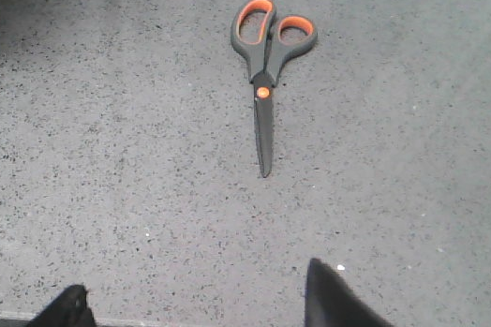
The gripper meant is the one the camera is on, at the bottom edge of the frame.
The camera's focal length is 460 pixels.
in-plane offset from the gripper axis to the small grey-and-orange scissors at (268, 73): right 2.3 inches, then up 1.0 inches
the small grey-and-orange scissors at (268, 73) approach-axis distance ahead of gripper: 12.0 inches
